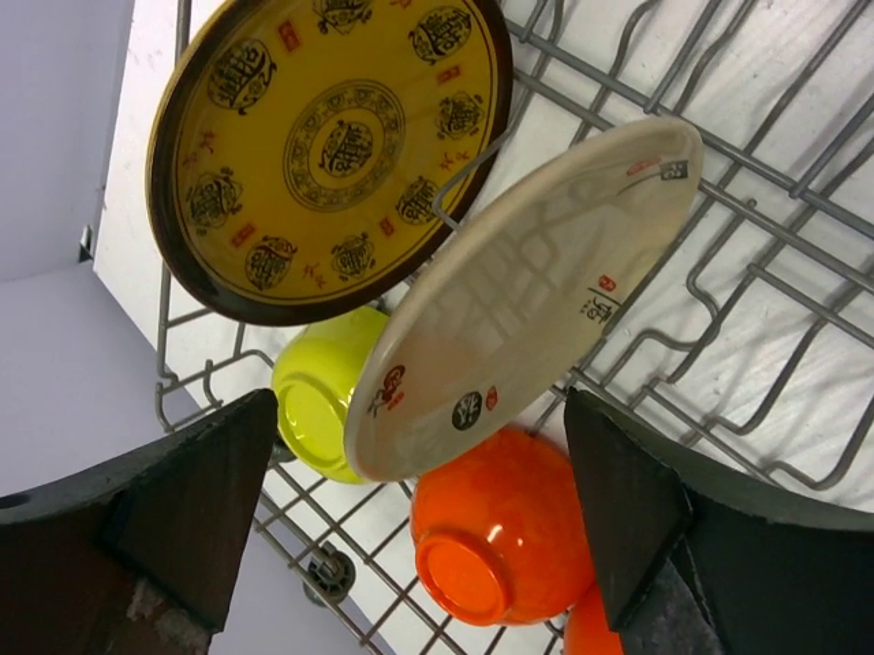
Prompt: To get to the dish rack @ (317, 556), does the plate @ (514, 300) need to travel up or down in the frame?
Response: Down

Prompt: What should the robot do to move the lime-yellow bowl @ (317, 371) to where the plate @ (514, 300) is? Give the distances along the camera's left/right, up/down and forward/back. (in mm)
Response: Right 92mm / up 32mm / back 102mm

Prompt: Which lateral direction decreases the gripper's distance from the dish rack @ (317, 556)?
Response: Left

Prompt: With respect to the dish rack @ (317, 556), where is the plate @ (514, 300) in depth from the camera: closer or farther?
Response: Closer

